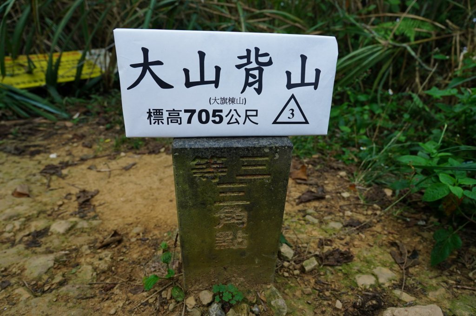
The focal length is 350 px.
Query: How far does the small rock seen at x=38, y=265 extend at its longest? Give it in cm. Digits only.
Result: 5.1
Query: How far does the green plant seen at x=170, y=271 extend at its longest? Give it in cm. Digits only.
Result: 6.6
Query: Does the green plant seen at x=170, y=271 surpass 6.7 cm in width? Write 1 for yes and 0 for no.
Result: 0
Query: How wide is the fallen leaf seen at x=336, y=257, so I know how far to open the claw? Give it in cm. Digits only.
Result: 2.7
